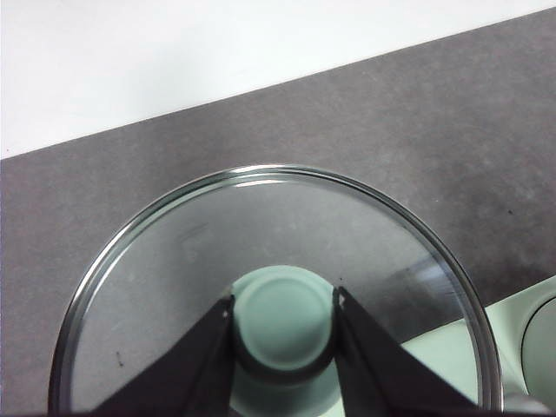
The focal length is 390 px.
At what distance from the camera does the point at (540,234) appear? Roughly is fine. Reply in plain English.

From the lens, the point at (540,234) is about 0.46 meters away.

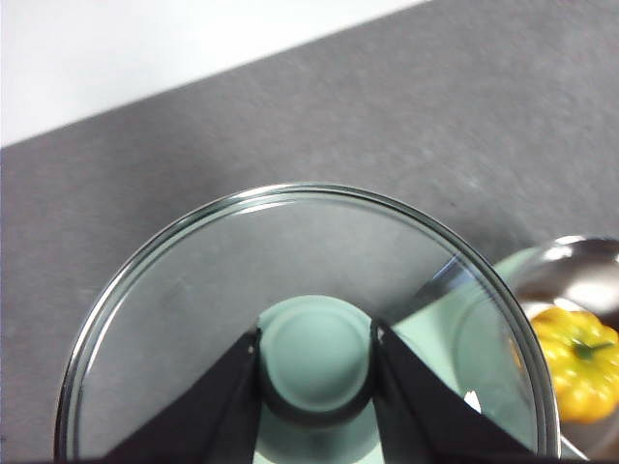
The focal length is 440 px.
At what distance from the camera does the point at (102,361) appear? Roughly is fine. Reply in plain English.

From the lens, the point at (102,361) is about 0.15 meters away.

